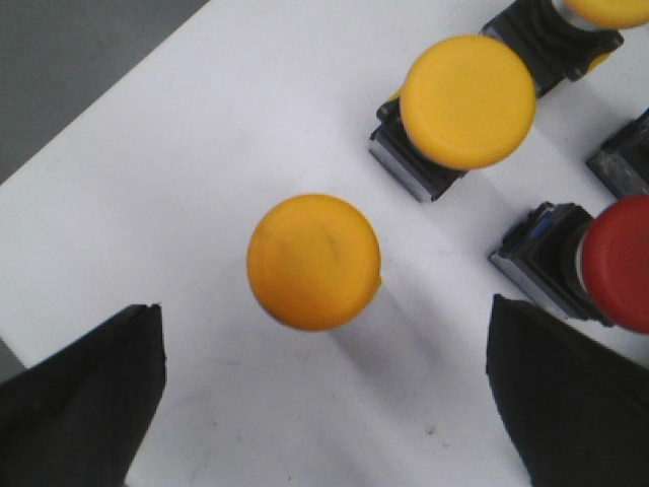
**Question:** depth check: the spot at pixel (479, 124) vs the spot at pixel (233, 118), which is farther
Options: the spot at pixel (479, 124) | the spot at pixel (233, 118)
**Answer:** the spot at pixel (233, 118)

